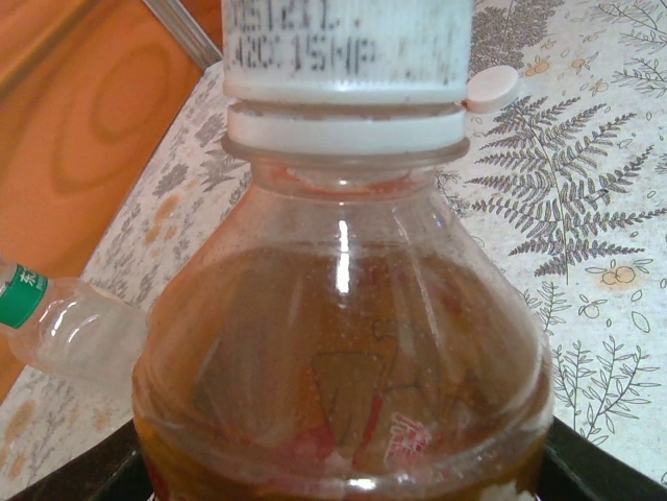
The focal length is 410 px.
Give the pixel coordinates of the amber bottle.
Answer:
[344,356]

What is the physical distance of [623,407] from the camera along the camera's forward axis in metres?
0.165

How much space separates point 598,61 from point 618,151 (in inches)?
3.41

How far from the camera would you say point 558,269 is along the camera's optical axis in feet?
0.689

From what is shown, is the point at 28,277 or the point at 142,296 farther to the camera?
the point at 142,296

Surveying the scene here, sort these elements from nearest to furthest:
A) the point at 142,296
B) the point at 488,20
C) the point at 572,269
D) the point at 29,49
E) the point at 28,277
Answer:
the point at 572,269 < the point at 28,277 < the point at 488,20 < the point at 142,296 < the point at 29,49

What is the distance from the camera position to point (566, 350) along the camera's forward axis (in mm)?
187

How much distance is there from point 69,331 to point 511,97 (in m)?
0.333

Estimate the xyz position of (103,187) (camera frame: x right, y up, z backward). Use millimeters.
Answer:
(-345, 93, -605)

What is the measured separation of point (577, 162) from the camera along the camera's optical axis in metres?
0.238

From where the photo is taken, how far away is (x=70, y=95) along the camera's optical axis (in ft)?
1.891

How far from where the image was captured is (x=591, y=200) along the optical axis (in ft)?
0.724

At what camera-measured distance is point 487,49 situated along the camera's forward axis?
0.342 metres

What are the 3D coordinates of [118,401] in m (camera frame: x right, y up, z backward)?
(-0.180, -0.126, -0.336)

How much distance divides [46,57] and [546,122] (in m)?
0.634

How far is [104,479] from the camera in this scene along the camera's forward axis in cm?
5.3

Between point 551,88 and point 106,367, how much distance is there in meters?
0.354

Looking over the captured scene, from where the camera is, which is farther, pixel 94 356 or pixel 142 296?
pixel 142 296
